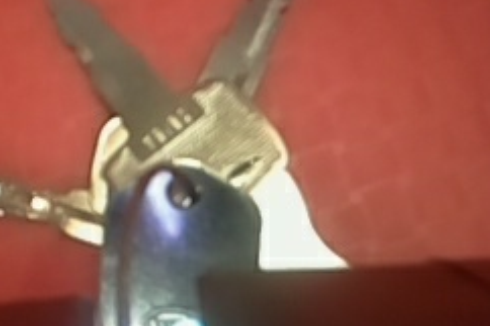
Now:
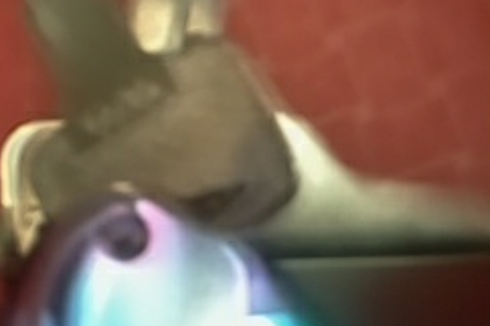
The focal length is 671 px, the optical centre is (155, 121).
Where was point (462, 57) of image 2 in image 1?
[341, 75]
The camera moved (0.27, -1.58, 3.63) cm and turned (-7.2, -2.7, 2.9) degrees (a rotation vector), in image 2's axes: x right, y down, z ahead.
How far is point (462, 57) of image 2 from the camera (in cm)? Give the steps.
Match in image 1: (341, 75)
Lens distortion: too large to triangulate
Depth ~ 6.8 cm
